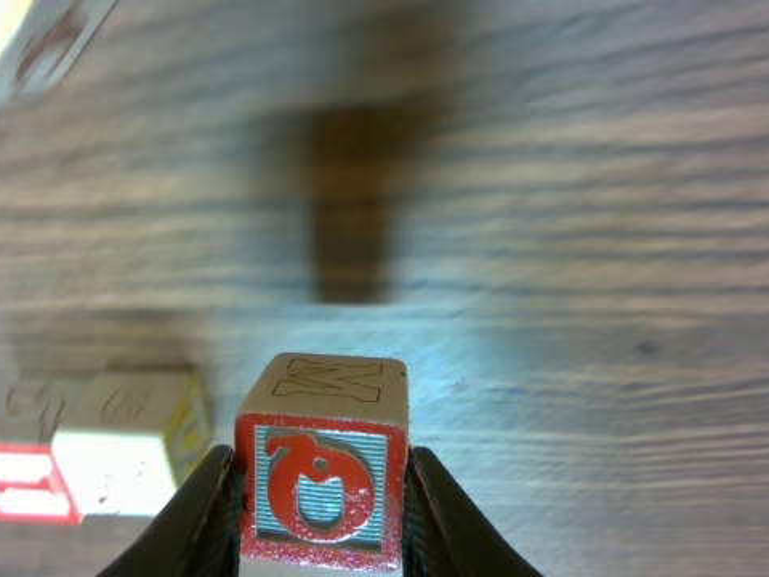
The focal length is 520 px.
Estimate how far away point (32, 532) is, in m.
0.206
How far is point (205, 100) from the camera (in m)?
0.118
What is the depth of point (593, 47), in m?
0.105
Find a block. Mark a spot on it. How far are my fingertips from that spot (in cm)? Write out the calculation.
Where the fingertips would meet: pixel (319, 477), depth ≈ 9.5 cm
Block: pixel (322, 409), depth ≈ 8.8 cm
Forward = object depth − fingertip depth = 8.8 − 9.5 = -0.7 cm
Right of the fingertips ≈ 0.1 cm
Down from the fingertips ≈ -1.4 cm
Total distance = √(forward² + right² + down²) = √((-0.7)² + 0.1² + (-1.4)²) = 1.6 cm
